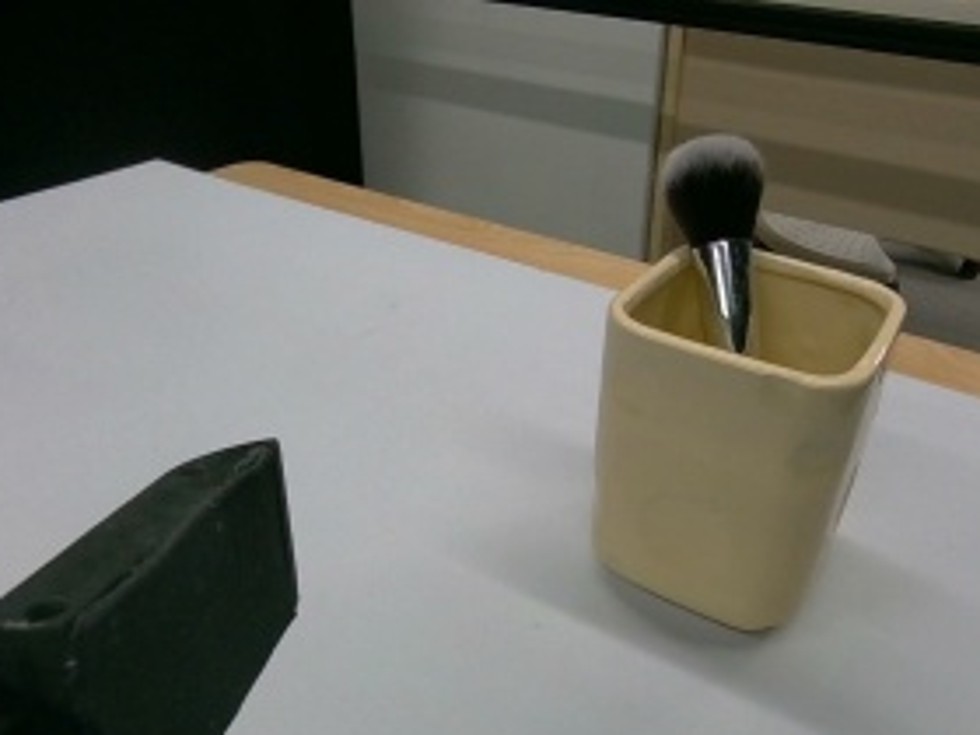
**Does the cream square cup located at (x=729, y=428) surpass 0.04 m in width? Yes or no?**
yes

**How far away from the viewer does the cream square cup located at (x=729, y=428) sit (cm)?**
about 21.9 cm

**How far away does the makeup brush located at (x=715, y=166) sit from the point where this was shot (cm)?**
about 25.2 cm

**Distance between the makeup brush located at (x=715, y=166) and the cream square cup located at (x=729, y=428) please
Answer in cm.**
about 9.3 cm

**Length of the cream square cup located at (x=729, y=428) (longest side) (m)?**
about 0.125 m

